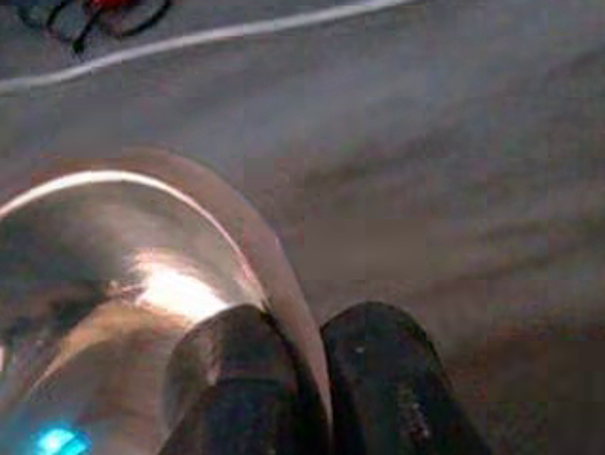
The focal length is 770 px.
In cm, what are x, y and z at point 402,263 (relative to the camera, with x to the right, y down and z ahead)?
(2.0, 0.8, 15.5)

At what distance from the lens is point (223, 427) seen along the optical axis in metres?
0.070

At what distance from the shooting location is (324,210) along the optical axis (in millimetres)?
171

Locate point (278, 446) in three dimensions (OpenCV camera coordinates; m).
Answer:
(-0.002, 0.020, 0.068)

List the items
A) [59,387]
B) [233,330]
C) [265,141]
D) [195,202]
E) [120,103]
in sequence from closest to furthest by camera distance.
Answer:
[233,330], [195,202], [59,387], [265,141], [120,103]

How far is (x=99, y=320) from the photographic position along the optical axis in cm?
16.7

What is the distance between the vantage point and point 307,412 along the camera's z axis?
0.080 m

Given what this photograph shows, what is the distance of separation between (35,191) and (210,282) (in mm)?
40

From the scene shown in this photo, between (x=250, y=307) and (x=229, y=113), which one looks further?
(x=229, y=113)

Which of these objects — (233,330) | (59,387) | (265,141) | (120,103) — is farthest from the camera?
(120,103)

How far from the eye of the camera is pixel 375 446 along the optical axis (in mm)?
67

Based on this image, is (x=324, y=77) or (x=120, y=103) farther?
(x=120, y=103)

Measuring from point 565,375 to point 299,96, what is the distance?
11.9cm

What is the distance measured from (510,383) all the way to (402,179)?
0.199ft

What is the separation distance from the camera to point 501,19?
0.204m

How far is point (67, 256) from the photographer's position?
0.162 m

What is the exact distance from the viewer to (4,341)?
0.562 feet

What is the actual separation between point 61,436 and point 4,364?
0.077 feet

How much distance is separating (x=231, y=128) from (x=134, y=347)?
0.263 feet

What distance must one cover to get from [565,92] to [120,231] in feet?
0.329

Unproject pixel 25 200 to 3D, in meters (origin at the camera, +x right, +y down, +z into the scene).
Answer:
(-0.057, -0.005, 0.153)

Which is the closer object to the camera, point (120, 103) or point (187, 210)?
point (187, 210)

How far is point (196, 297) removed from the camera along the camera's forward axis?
0.499ft
